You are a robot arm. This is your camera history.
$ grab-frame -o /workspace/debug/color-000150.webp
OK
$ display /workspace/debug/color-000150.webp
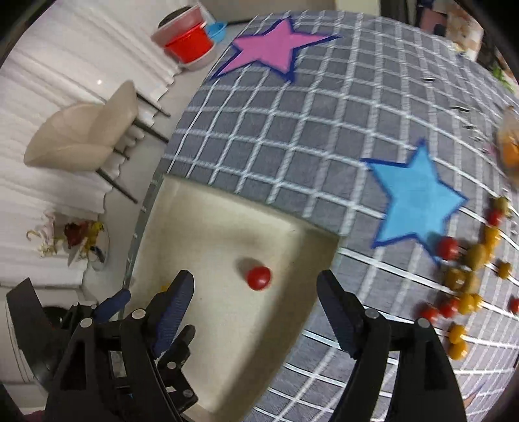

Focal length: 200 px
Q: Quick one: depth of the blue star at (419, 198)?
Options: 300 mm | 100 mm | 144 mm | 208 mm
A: 144 mm
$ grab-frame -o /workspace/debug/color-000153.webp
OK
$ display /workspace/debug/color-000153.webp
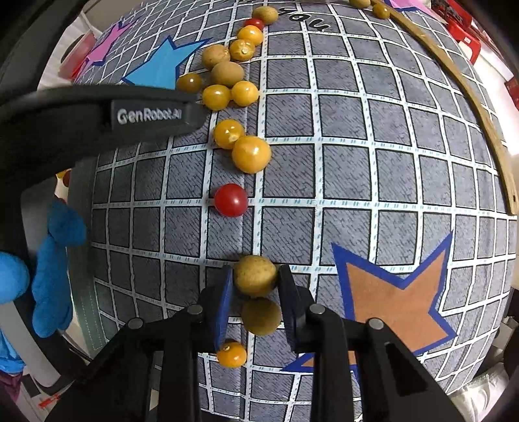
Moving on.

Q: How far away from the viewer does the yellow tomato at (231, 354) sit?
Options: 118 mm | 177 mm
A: 118 mm
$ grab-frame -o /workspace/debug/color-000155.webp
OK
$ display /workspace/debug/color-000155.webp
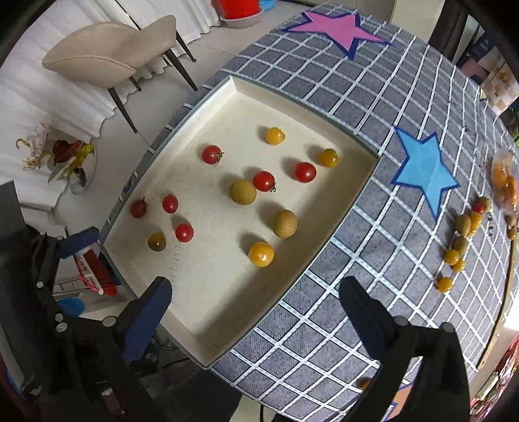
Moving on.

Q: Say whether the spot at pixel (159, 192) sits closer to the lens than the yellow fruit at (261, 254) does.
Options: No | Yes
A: No
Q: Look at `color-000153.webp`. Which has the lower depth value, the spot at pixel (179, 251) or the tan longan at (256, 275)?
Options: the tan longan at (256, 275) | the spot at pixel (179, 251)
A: the tan longan at (256, 275)
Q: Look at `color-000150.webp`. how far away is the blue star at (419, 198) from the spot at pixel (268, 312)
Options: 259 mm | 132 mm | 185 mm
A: 185 mm
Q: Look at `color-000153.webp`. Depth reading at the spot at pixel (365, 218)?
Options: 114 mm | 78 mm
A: 114 mm
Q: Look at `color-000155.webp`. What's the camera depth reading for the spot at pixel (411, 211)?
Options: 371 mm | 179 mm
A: 179 mm
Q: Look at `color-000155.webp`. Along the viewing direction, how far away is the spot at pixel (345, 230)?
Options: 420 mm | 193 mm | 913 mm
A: 193 mm
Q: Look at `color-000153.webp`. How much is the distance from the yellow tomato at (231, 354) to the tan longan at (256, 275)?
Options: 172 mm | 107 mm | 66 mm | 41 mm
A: 66 mm
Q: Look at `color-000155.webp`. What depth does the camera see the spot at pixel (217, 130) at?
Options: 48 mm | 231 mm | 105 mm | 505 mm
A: 231 mm
